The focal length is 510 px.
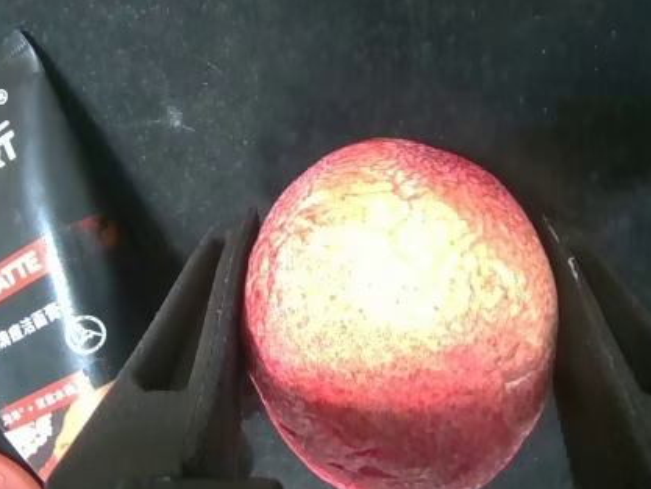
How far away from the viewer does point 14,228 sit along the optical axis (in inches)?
4.80

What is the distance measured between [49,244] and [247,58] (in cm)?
6.3

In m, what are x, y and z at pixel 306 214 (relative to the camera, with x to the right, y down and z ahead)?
(-0.004, -0.006, 0.101)

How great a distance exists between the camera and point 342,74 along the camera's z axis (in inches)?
4.54

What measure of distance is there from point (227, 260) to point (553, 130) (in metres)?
0.081

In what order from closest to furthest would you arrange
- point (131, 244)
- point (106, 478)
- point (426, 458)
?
point (106, 478) → point (426, 458) → point (131, 244)

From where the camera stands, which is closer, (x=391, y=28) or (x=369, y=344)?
(x=369, y=344)

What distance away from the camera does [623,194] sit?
0.403 ft

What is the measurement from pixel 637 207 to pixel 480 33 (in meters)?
0.060

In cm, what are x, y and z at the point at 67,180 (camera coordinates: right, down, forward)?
(-6.0, -1.5, 12.2)

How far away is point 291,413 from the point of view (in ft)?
0.326

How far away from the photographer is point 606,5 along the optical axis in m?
0.103

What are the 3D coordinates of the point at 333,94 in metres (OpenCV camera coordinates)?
(0.002, -0.034, 0.118)

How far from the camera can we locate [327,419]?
95 mm

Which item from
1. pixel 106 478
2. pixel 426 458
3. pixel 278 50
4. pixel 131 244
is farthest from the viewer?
pixel 131 244

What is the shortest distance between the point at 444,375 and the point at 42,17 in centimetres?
11.4

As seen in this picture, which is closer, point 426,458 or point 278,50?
point 426,458

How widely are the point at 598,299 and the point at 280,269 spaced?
6.5 cm

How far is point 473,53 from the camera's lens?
111mm

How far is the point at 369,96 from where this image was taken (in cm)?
11.7

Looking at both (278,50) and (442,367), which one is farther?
(278,50)

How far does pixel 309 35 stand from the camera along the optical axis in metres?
0.112
